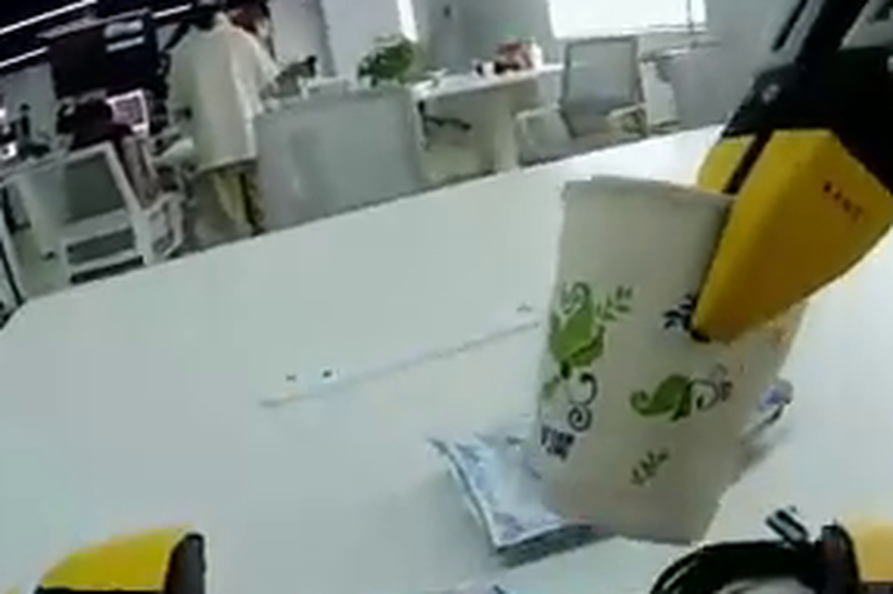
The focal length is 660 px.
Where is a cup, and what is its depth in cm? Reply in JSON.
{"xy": [639, 408], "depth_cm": 14.2}
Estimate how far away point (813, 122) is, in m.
0.125
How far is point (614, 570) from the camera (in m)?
0.307
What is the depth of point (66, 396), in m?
0.573
